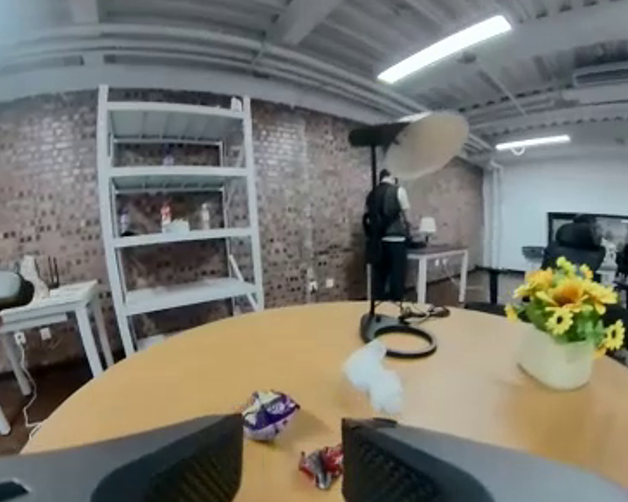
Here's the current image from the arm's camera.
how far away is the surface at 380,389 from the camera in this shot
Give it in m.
Estimated at 0.294 m.
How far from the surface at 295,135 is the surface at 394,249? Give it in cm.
It comes to 152.4 cm.
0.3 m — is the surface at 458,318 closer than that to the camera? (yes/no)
No
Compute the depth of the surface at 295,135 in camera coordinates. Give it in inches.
Approximately 103.6 in.
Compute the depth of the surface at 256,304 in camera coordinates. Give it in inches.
I'd estimate 74.2 in.
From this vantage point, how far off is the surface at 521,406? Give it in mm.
Roughly 260 mm from the viewpoint.
